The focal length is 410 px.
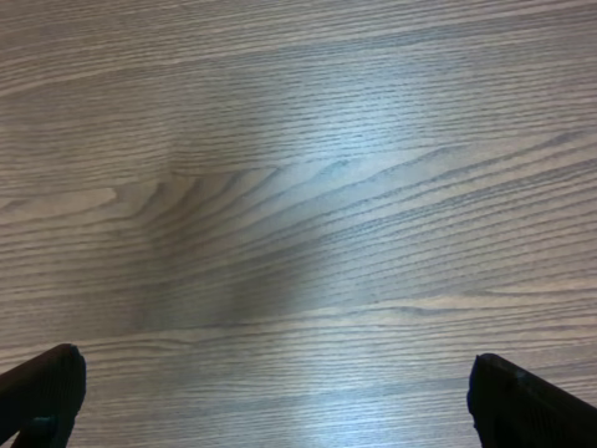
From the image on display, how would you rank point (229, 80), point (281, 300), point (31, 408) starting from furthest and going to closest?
point (281, 300) > point (229, 80) > point (31, 408)

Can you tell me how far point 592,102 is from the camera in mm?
329

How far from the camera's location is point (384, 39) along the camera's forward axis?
31.6 cm

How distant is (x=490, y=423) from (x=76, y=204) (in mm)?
325

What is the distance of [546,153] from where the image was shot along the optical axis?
0.331 metres

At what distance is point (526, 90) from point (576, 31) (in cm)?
5.7

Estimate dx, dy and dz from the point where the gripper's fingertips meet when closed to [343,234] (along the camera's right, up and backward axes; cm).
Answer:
(4.2, 2.5, -23.6)

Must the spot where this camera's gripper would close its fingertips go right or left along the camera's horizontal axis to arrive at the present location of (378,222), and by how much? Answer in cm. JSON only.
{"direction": "right", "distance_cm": 7.0}

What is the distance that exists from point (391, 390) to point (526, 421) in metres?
0.292

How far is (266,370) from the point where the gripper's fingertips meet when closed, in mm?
262

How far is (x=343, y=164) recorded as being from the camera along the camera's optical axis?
0.325 metres

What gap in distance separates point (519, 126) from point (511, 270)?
11.7 centimetres

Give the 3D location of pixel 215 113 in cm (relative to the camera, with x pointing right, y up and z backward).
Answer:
(-6.6, 8.7, -31.6)

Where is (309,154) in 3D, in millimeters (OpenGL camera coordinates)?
(8, 55, -323)

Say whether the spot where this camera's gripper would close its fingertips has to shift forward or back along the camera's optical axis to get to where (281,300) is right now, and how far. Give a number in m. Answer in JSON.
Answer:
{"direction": "forward", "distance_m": 0.239}

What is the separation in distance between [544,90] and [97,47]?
35.3cm

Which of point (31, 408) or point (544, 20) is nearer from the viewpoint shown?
point (31, 408)

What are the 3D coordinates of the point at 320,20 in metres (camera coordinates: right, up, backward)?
(0.016, 0.157, -0.312)

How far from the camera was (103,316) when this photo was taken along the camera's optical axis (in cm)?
32.9

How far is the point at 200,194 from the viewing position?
0.322 m

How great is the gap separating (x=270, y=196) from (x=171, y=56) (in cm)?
13.3

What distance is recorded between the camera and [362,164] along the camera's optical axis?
1.068 feet

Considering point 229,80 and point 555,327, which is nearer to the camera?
point 229,80

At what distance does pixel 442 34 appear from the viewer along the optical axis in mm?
318

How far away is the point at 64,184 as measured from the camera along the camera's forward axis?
31.6 cm

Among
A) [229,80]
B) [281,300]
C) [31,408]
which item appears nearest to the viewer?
[31,408]
